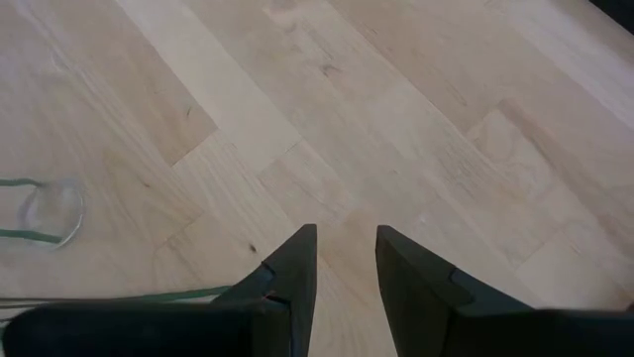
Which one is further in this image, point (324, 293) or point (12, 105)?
point (12, 105)

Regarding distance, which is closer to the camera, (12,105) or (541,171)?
(541,171)

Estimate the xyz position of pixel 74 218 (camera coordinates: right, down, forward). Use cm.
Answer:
(-18.8, 2.9, 24.5)

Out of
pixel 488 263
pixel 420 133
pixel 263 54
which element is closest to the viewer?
pixel 488 263

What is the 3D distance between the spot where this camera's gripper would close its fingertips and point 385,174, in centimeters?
13.7

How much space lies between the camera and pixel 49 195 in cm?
25.0

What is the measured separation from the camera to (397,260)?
81 millimetres

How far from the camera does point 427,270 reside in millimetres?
72

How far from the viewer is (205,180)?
9.65 inches

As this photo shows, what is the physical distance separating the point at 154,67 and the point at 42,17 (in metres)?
0.13

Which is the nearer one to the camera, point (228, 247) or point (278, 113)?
point (228, 247)

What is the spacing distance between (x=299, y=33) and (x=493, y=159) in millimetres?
185

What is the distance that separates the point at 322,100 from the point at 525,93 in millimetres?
158

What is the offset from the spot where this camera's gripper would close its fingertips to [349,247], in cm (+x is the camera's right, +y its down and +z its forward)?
(1.2, 2.9, 11.9)

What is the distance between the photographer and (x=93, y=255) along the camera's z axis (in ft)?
0.78

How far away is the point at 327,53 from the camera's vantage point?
0.26 metres

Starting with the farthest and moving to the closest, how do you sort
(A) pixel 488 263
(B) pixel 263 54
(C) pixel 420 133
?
(B) pixel 263 54, (C) pixel 420 133, (A) pixel 488 263

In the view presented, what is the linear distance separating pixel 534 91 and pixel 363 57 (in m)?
0.14

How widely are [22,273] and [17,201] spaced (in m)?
0.06

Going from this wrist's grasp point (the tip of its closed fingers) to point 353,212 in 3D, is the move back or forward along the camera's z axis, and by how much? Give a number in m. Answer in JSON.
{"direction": "forward", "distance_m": 0.124}

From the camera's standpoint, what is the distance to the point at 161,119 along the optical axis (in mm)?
259

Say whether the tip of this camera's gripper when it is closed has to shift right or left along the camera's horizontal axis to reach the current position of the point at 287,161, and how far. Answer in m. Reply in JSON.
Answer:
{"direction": "left", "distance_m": 0.034}

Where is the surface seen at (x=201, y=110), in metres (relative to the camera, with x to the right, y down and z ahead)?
(-0.095, -0.057, 0.259)

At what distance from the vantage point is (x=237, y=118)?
0.838 ft

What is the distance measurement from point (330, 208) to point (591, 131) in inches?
8.03

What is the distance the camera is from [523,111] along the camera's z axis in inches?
9.57

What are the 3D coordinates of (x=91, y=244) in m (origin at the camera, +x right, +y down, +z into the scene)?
(-0.171, 0.048, 0.239)
